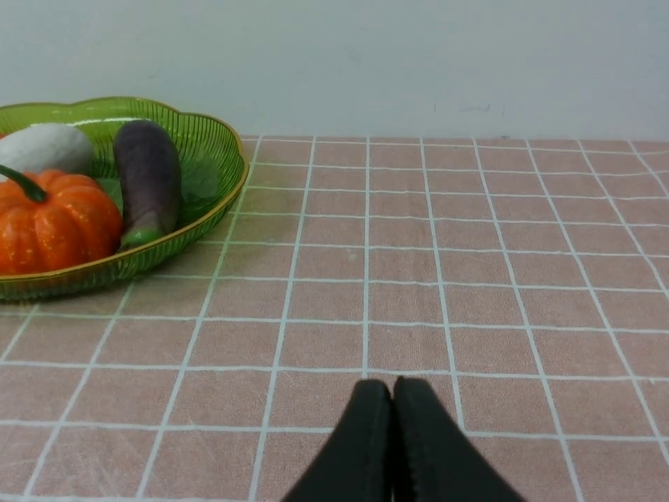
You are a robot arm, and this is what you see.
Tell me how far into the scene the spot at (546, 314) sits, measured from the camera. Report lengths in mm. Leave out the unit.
365
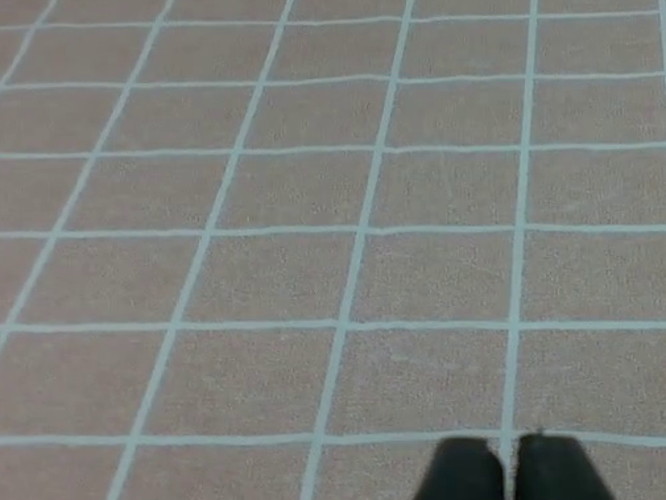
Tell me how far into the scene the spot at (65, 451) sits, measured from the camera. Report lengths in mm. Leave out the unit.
297
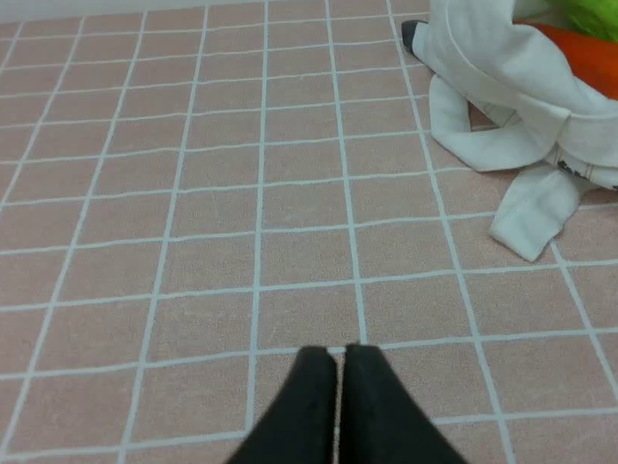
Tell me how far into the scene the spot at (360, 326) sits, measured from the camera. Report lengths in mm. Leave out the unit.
290
